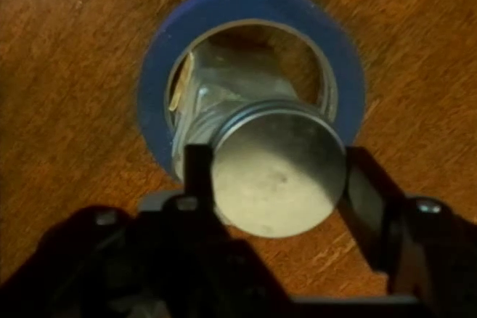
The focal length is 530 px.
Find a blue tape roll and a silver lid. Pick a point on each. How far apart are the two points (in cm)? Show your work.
Blue tape roll: at (257, 1), depth ≈ 23.3 cm
Silver lid: at (279, 152), depth ≈ 16.4 cm
Offset in the image plane ≈ 6.2 cm
Depth offset = 23.3 - 16.4 = 6.9 cm
Straight-line distance = √(offset in the image plane² + depth offset²) = √(6.2² + 6.9²) = 9.3 cm
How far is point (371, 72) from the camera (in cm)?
26.8
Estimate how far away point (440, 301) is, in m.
0.09
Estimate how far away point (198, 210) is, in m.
0.12
